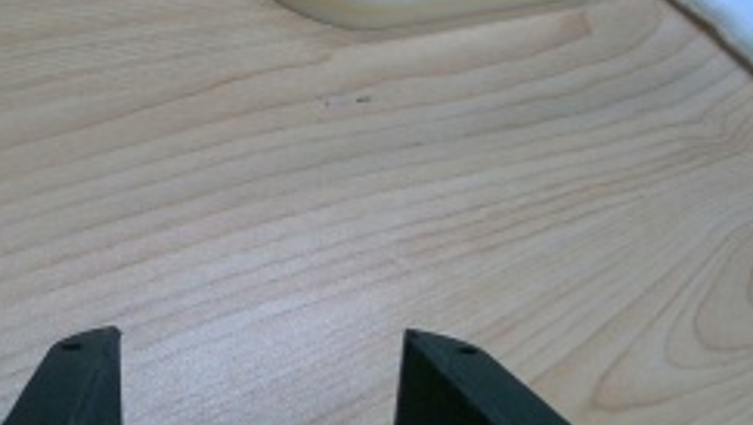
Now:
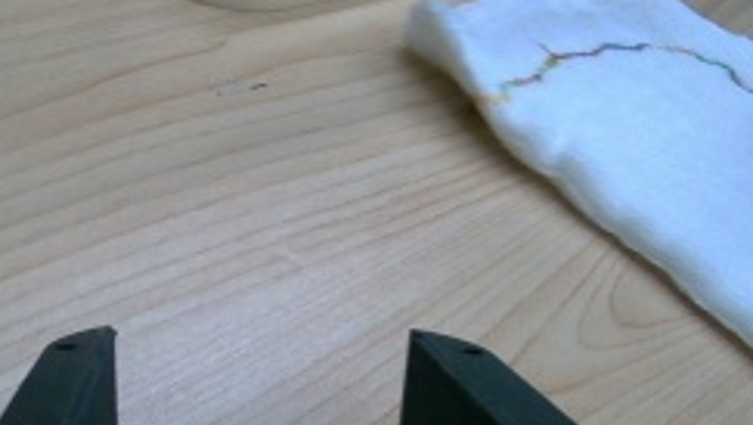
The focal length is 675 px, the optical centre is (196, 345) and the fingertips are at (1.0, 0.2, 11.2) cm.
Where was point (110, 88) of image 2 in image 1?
[228, 91]
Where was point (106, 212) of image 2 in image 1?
[230, 207]
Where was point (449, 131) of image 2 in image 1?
[539, 154]
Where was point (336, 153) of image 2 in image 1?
[435, 168]
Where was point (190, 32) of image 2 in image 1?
[299, 44]
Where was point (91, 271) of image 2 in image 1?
[220, 260]
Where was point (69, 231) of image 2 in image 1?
[197, 221]
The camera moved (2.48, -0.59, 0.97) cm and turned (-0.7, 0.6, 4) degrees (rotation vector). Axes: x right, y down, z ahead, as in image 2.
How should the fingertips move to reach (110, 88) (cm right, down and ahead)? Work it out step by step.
Match in image 1: (228, 91)
Lens distortion: small
With the camera's turn undone = (228, 91) rotated by (0.7, -0.6, -4) degrees = (203, 80)
Parallax in x = 203 − 110 = 93 px
Pixels from centre = 203 − 196 = 7 px
Depth = (focal length × move right − pixels from centre × move ahead) ÷ parallax = (675 × 2.48 − 7 × 0.97) ÷ 93 = (1674 − 6.79) ÷ 93 = 1667.21 ÷ 93 = 17.9 cm
Right of the camera = (x − centre x) × depth ÷ focal length = (110 − 196) × 17.9 ÷ 675 = -2.3 cm
Down from the camera = (y − centre y) × depth ÷ focal length = (88 − 345) × 17.9 ÷ 675 = -6.8 cm
From the fingertips = (right, down, depth) − fingertips = (-2.3, -6.8, 17.9) − (1.0, 0.2, 11.2) = (-3.3, -7.0, 6.7) cm
Between the fingers? no
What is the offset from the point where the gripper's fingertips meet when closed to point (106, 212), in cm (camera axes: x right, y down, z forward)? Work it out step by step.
Match in image 1: (230, 207)
Lens distortion: small
With the camera's turn undone = (230, 207) rotated by (0.7, -0.6, -4) degrees = (213, 197)
Parallax in x = 213 − 106 = 107 px
Pixels from centre = 213 − 196 = 17 px
Depth = (focal length × move right − pixels from centre × move ahead) ÷ parallax = (675 × 2.48 − 17 × 0.97) ÷ 107 = (1674 − 16.49) ÷ 107 = 1657.51 ÷ 107 = 15.5 cm
Right of the camera = (x − centre x) × depth ÷ focal length = (106 − 196) × 15.5 ÷ 675 = -2.1 cm
Down from the camera = (y − centre y) × depth ÷ focal length = (212 − 345) × 15.5 ÷ 675 = -3.1 cm
From the fingertips = (right, down, depth) − fingertips = (-2.1, -3.1, 15.5) − (1.0, 0.2, 11.2) = (-3.1, -3.3, 4.3) cm
Between the fingers? no
